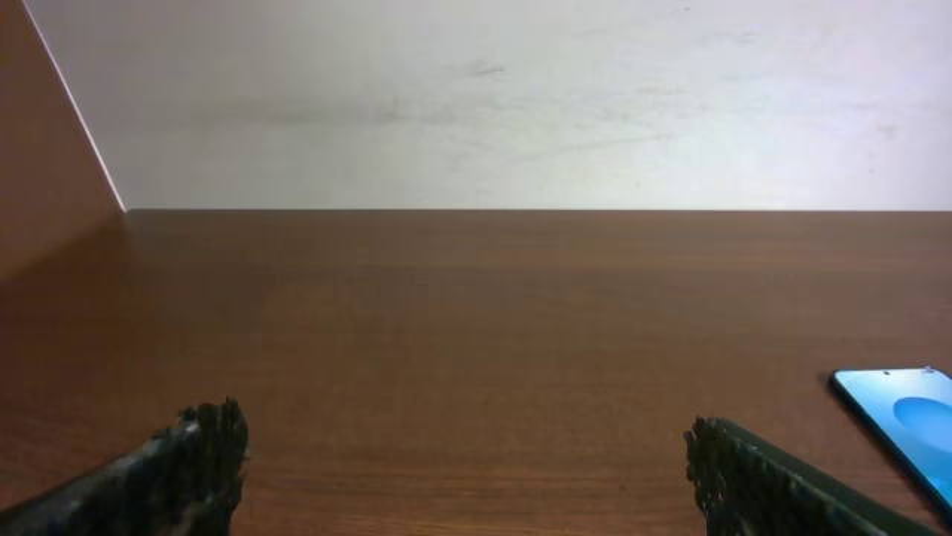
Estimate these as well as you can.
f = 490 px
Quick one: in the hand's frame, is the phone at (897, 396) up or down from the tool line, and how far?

Down 5.7 in

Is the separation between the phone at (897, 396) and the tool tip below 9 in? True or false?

False

